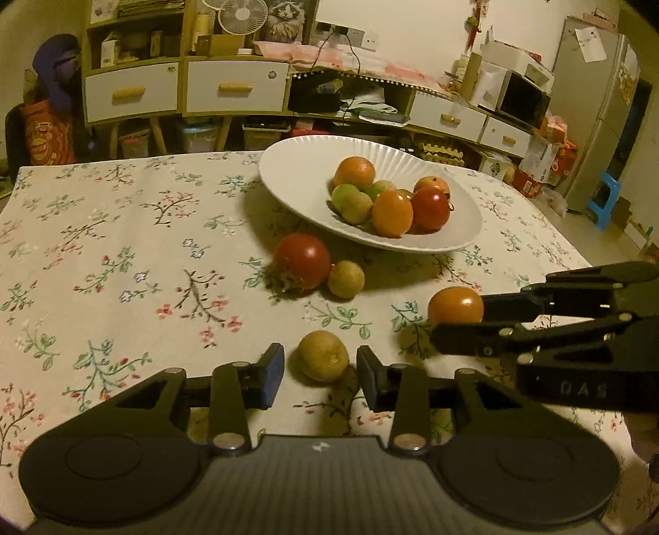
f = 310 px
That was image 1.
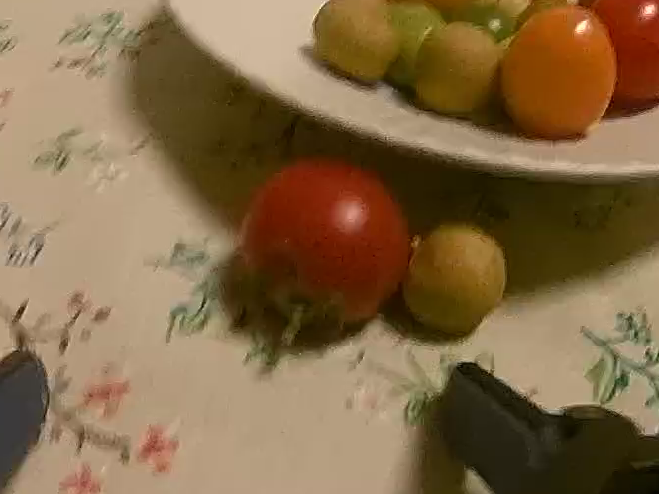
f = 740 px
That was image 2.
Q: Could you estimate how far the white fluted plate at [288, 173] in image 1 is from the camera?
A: roughly 268 mm
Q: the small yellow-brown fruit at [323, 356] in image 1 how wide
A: roughly 26 mm
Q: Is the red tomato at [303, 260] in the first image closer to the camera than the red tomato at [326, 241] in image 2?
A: no
